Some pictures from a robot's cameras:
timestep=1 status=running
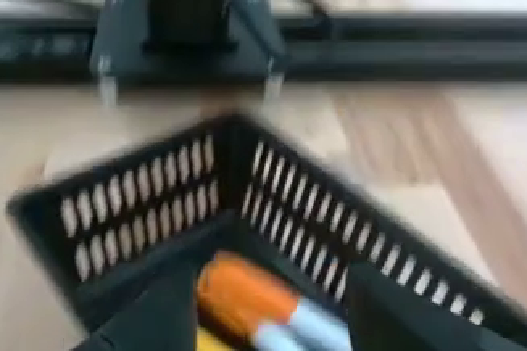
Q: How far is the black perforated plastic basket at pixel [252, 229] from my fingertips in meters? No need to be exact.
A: roughly 0.14 m
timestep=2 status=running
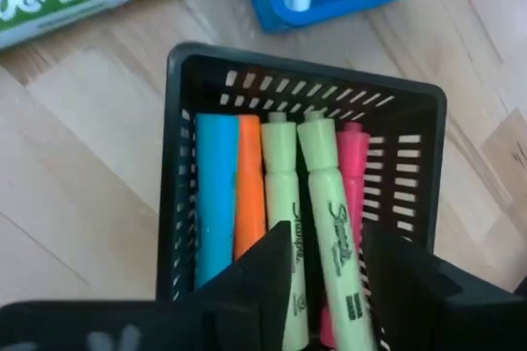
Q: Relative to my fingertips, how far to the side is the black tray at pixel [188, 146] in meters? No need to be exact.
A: 0.05 m left
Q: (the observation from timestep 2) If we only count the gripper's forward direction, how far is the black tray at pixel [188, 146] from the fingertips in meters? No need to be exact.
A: roughly 0.02 m
